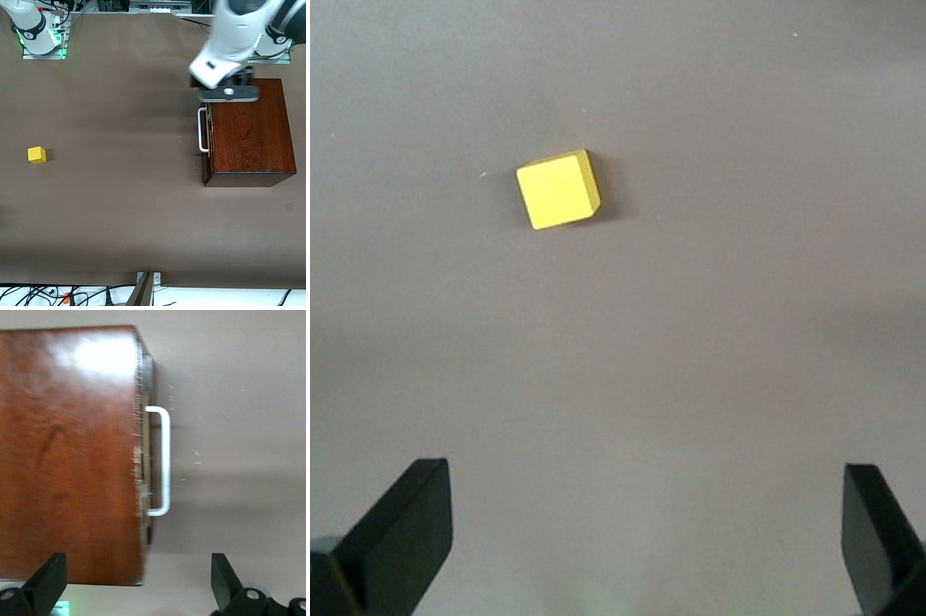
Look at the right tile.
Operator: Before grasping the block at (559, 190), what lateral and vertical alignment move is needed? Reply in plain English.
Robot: 92 mm to the left and 54 mm up, then it's aligned.
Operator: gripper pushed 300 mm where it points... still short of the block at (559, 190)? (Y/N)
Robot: Y
